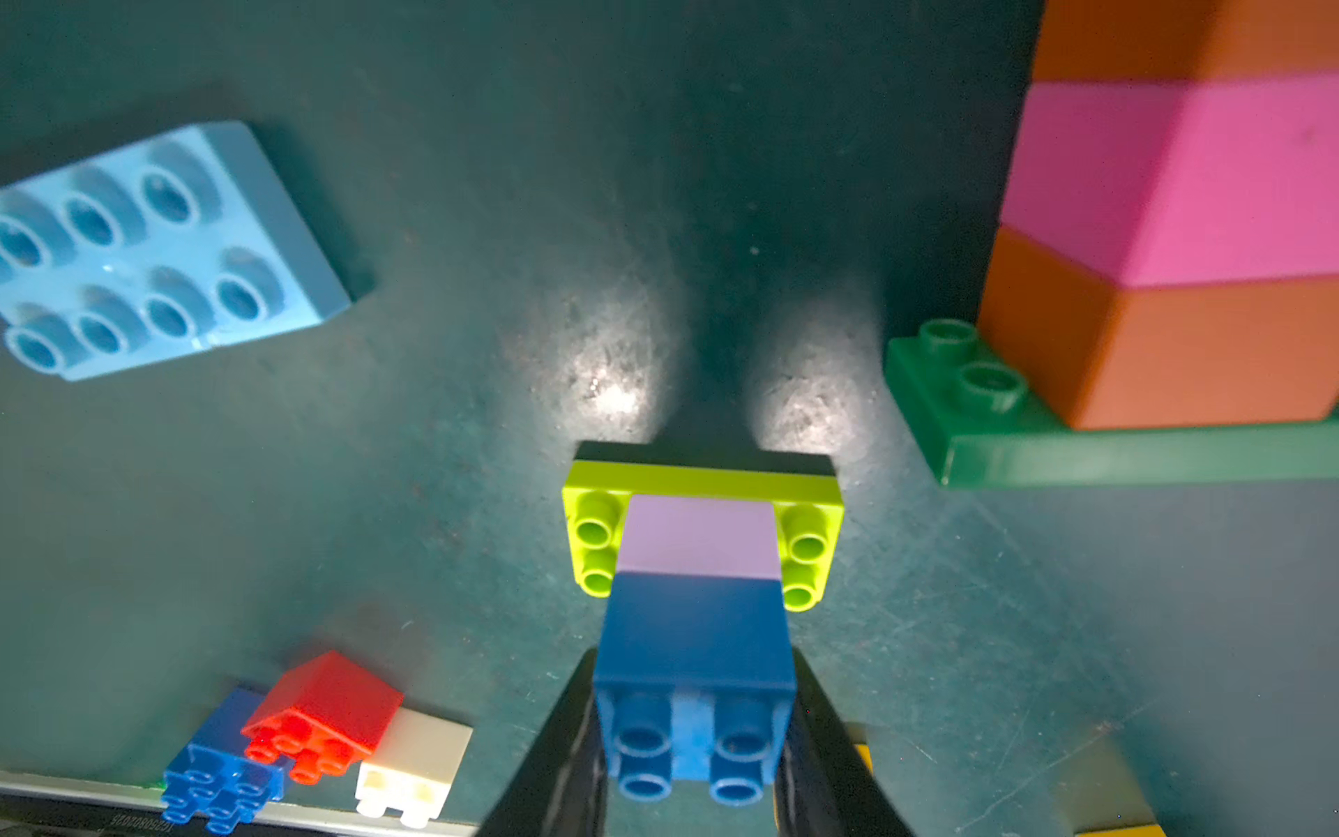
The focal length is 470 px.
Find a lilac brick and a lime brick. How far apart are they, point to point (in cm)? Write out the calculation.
Lilac brick: pixel (699, 536), depth ≈ 9.1 cm
Lime brick: pixel (699, 482), depth ≈ 10.6 cm
Gap across the image ≈ 0.8 cm
Depth gap = 10.6 - 9.1 = 1.5 cm
Straight-line distance = sqrt(gap across the image^2 + depth gap^2) = sqrt(0.8^2 + 1.5^2) = 1.7 cm
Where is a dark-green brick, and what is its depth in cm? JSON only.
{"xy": [1086, 452], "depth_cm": 6.5}
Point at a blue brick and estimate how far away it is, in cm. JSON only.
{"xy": [692, 637], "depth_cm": 7.4}
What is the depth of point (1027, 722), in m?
0.158
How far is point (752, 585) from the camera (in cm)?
8.2
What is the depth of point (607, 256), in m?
0.088
